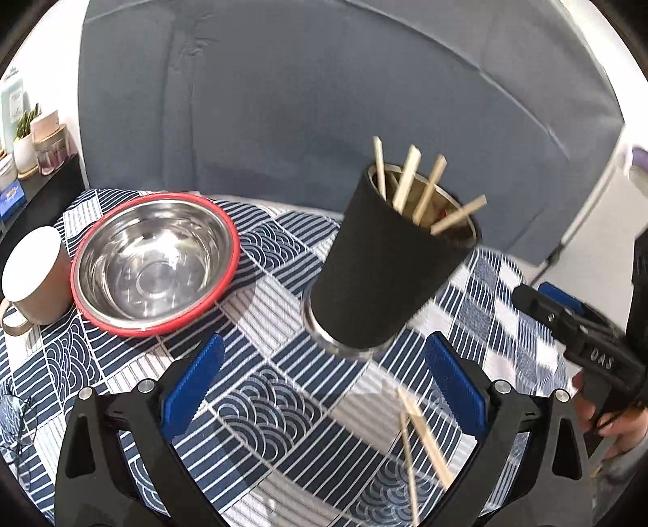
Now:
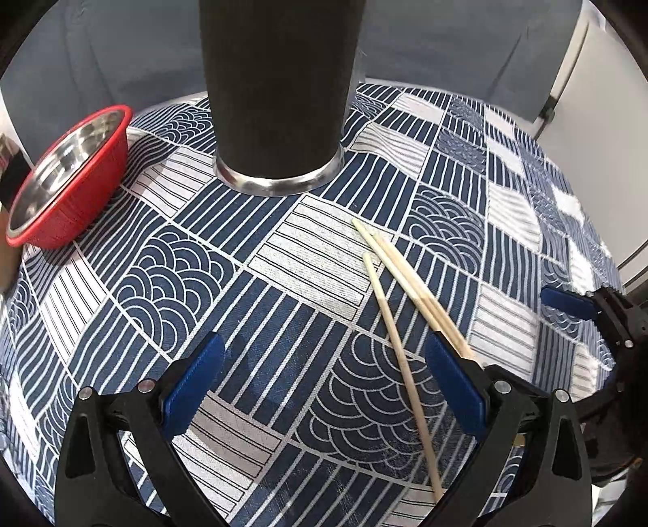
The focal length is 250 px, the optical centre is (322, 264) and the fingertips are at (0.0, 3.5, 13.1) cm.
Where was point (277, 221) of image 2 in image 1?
[351, 381]
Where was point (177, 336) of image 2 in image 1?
[277, 452]
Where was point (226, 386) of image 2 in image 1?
[310, 485]
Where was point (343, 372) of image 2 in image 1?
[377, 480]
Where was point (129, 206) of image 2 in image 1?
[223, 326]
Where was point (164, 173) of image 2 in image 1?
[255, 303]
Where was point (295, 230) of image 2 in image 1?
[362, 390]
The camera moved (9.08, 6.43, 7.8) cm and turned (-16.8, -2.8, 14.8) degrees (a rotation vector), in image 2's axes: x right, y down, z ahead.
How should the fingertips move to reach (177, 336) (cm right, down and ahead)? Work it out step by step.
Match in image 1: (277, 452)
Lens distortion: too large to triangulate
Depth ≈ 12.4 cm
Right of the camera ≈ -8.5 cm
Down from the camera ≈ 4.2 cm
Offset = (right, down, depth) − fingertips = (-8.5, 4.2, 12.4) − (0.0, 3.5, 13.1) = (-8.5, 0.7, -0.7) cm
Would closing now pinch that exact spot? no
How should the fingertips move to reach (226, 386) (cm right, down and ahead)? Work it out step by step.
Match in image 1: (310, 485)
Lens distortion: too large to triangulate
Depth ≈ 11.5 cm
Right of the camera ≈ -5.1 cm
Down from the camera ≈ 6.5 cm
Offset = (right, down, depth) − fingertips = (-5.1, 6.5, 11.5) − (0.0, 3.5, 13.1) = (-5.1, 3.0, -1.6) cm
Would closing now pinch that exact spot? no
